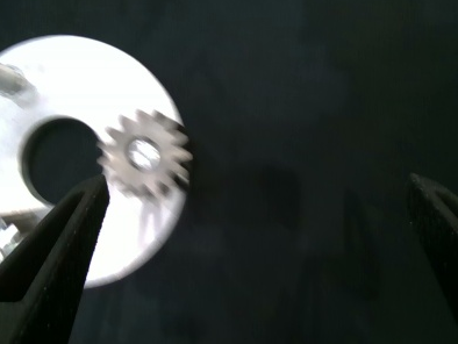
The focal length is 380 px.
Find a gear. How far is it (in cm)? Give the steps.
Pixel: (142, 160)
Opposite edges: (101, 148), (188, 160)
Size in pixels = sqrt((188 - 101)**2 + (160 - 148)**2) = 88 px
Actual size ~ 4.6 cm
Depth = focal length * actual size / size in pixels = 380 * 4.6 / 88 = 19.9 cm
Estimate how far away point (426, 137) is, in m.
0.19
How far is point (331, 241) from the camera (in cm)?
19.8
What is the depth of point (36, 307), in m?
0.07
